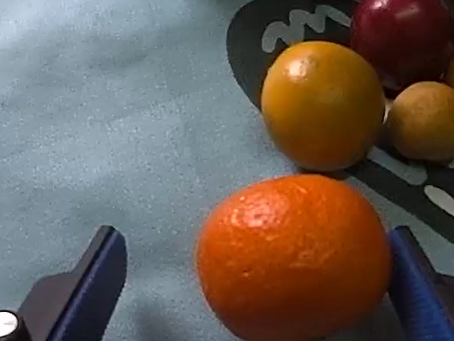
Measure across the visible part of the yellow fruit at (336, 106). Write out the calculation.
Physical size ~ 3.7 cm
Endpoints: (261, 106), (383, 106)
Apparent size = 383 - 261 = 122 px
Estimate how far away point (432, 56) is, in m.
0.154
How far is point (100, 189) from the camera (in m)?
0.141
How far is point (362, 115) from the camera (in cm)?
13.3
